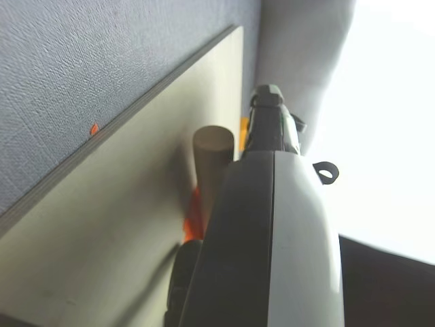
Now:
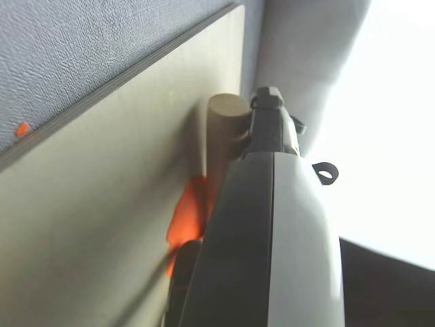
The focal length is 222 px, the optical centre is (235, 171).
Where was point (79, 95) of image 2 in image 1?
[124, 105]
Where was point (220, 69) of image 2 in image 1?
[223, 81]
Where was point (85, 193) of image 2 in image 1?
[127, 178]
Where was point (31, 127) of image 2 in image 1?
[95, 128]
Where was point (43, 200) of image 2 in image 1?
[103, 180]
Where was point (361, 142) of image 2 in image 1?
[355, 141]
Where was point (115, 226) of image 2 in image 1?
[145, 208]
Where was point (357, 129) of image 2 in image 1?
[351, 129]
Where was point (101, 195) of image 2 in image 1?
[137, 181]
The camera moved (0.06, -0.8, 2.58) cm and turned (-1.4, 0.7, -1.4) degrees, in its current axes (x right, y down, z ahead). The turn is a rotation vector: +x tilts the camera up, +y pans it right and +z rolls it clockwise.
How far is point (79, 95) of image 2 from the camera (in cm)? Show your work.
Same point in image 1: (124, 105)
Lens distortion: small
Corrected for the turn = (124, 105) rotated by (1.4, -0.7, 1.4) degrees = (121, 96)
Disparity in x = 121 − 79 = 42 px
Pixels from centre = 121 − 235 = -114 px
Depth = (focal length × move right − pixels from centre × move ahead) ÷ disparity = (222 × 0.06 − (-114) × 2.58) ÷ 42 = (13.32 − (-294.12)) ÷ 42 = 307.44 ÷ 42 = 7.3 cm
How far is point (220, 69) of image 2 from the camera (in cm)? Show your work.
Same point in image 1: (223, 81)
Lens distortion: small
Corrected for the turn = (223, 81) rotated by (1.4, -0.7, 1.4) degrees = (222, 74)
Disparity in y = 74 − 69 = 5 px, too small to triangulate
Depth by eye ≈ 15.5 cm
